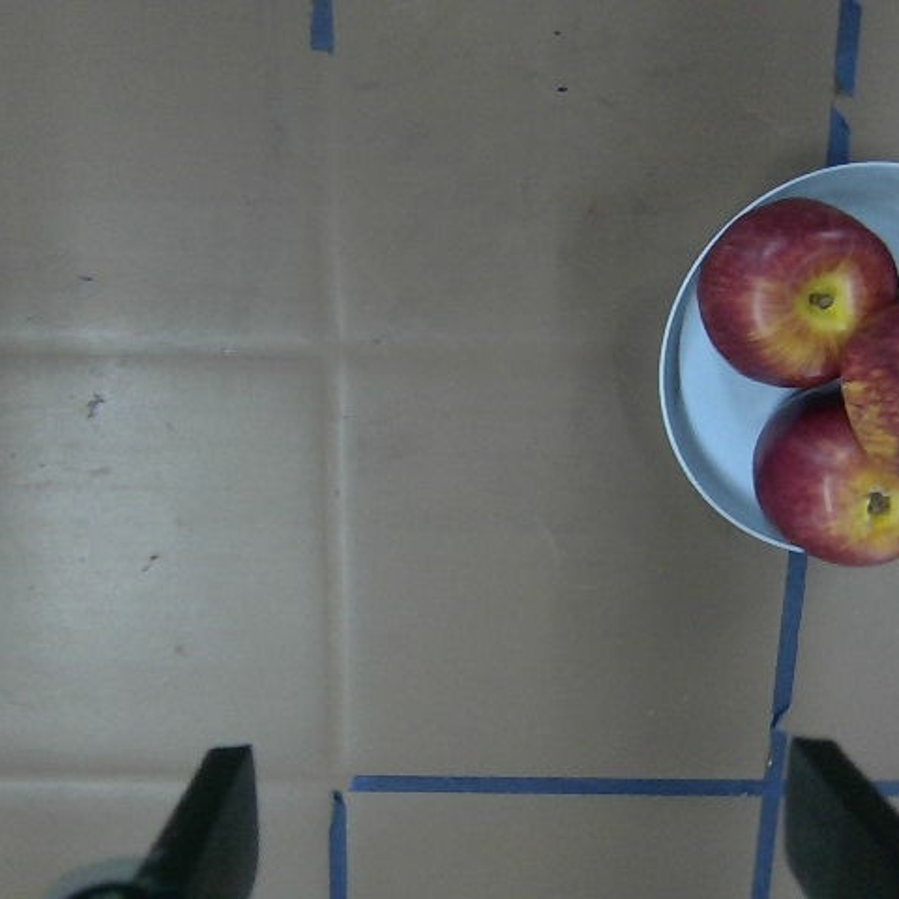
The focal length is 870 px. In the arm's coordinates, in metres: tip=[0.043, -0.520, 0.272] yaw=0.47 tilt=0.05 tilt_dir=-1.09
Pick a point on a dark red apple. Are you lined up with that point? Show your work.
Dark red apple: at (795, 272)
Spot straight below the gripper: (479, 481)
Offset right in the picture ≈ 0.122 m
Offset up in the picture ≈ 0.095 m
Picture right, in the arm's axes = (cos(yaw), sin(yaw)) = (cos(0.47), sin(0.47)) = (0.892, 0.453)
Picture up, in the arm's axes = (-sin(yaw), cos(yaw)) = (-0.453, 0.892)
Move = offset right × picture right + offset up × picture up = 0.122 × (0.892, 0.453) + 0.095 × (-0.453, 0.892) = (0.066, 0.140) m
Goal = tip + move = (0.043, -0.520) + (0.066, 0.140) = (0.109, -0.380) m
Length of the move = √(0.066² + 0.140²) = 0.155 m
Lined up (within 0.02 m)? 0.155 ≥ 0.02, so no
